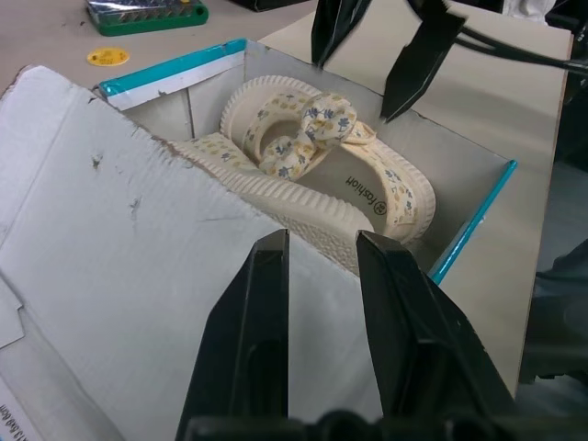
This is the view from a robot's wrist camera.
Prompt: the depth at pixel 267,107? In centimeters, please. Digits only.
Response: 23.9

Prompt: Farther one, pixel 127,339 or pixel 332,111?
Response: pixel 332,111

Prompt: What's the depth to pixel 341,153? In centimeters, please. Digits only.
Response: 20.6

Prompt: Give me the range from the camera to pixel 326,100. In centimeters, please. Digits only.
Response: 20.1

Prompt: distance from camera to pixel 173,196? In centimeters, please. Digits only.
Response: 14.8

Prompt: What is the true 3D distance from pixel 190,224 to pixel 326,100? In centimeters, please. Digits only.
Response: 10.8

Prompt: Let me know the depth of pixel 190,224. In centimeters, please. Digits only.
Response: 14.3

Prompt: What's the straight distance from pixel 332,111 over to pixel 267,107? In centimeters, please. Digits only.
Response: 5.9

